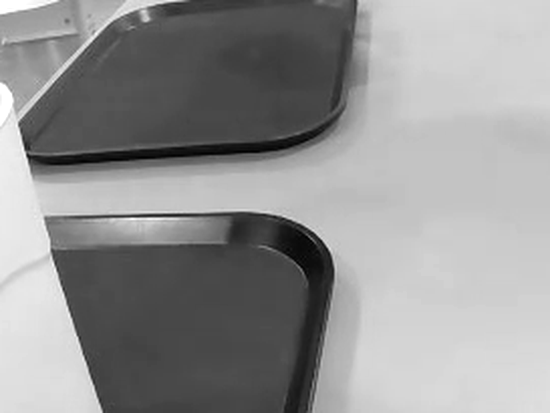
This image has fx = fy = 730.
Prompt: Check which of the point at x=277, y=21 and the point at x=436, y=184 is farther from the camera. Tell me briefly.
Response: I think the point at x=277, y=21.

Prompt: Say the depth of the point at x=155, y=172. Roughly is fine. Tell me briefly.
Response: 49 cm from the camera.

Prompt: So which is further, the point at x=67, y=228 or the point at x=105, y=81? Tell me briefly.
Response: The point at x=105, y=81 is the farther one.

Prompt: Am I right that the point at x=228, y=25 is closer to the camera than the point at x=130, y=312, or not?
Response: nope

